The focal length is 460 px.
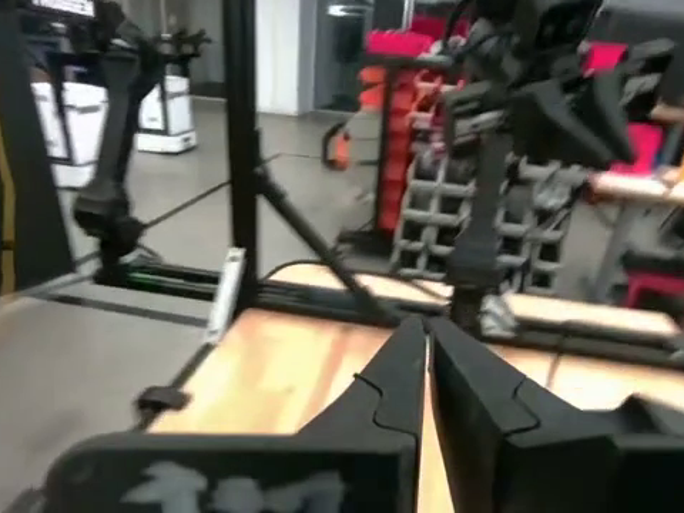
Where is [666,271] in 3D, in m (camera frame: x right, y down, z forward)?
(1.729, 0.079, 2.305)

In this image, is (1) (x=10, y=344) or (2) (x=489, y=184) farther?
(1) (x=10, y=344)

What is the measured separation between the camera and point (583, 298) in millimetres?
2521

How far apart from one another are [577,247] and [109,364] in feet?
9.726

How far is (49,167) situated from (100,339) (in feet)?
2.971

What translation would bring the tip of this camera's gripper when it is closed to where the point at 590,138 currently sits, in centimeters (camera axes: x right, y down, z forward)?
(15.1, -10.0, 19.4)

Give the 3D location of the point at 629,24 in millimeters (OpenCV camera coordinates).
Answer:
(2562, -2069, 3887)

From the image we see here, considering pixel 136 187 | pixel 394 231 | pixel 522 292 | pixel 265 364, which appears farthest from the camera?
pixel 136 187

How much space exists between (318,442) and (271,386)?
0.596 metres

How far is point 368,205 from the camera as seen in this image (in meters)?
2.942

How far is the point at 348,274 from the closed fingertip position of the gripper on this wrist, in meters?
0.601

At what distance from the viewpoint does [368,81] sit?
2.592 metres

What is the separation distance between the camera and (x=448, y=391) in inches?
3.29

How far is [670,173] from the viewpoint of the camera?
2236 millimetres

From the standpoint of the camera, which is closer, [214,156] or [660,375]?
[660,375]

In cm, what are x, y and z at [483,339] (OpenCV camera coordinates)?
(22.2, 13.0, 70.1)

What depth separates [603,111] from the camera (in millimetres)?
316

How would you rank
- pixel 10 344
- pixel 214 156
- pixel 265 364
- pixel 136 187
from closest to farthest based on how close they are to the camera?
pixel 265 364
pixel 10 344
pixel 136 187
pixel 214 156

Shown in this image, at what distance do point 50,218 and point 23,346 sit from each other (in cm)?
68.7

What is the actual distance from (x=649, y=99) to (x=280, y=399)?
506 millimetres

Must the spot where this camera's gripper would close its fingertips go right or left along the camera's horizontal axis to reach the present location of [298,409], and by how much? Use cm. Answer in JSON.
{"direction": "left", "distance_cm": 7.1}

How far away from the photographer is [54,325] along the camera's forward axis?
85.32 inches

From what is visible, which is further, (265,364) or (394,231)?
(394,231)

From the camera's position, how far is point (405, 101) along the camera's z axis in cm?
242.8

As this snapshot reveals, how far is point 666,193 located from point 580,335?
168.6 centimetres

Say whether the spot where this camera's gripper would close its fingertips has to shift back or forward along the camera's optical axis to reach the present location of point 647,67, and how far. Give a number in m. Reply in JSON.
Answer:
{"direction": "forward", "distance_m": 0.246}

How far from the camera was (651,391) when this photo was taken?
2.008 ft
